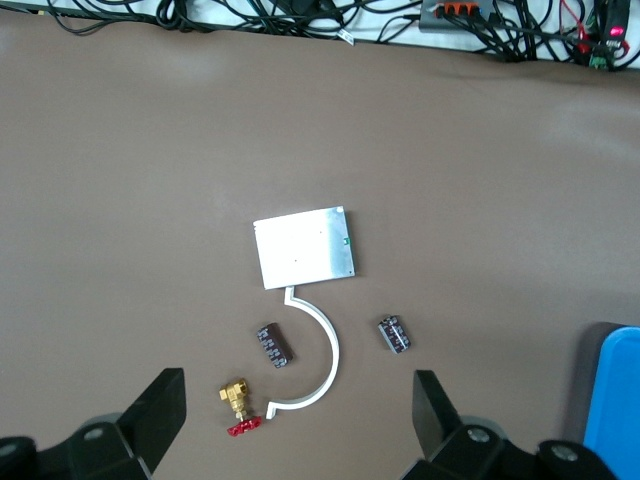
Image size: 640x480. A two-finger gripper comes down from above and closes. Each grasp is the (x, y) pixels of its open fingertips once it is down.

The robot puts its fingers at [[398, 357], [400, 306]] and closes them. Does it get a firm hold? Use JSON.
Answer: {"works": true}

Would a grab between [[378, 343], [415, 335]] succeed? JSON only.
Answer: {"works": true}

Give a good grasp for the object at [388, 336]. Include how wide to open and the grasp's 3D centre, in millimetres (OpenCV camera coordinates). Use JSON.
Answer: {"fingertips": [[379, 340], [408, 324]], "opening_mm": 49, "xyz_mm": [102, 128, 561]}

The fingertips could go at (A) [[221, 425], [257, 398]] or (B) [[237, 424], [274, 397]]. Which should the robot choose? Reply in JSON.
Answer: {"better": "A", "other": "finger_hits_object"}

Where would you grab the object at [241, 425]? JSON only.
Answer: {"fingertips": [[226, 414], [261, 399]]}

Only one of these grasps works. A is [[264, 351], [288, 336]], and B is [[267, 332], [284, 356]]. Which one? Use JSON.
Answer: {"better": "A", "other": "too_narrow"}

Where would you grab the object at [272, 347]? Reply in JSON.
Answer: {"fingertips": [[271, 365], [281, 324]]}

